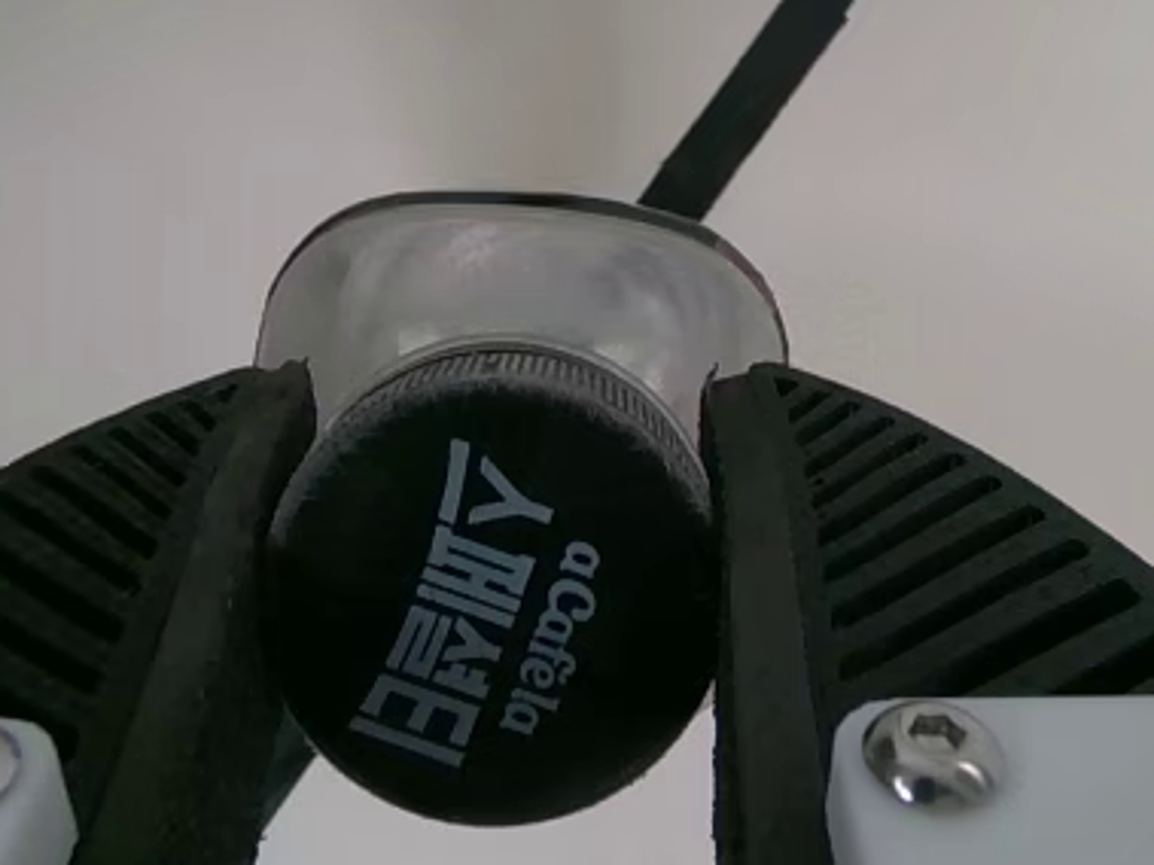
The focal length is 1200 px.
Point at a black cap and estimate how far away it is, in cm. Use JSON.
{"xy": [488, 561], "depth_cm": 9.5}
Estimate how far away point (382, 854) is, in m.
0.32
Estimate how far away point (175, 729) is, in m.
0.07
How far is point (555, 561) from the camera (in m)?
0.10
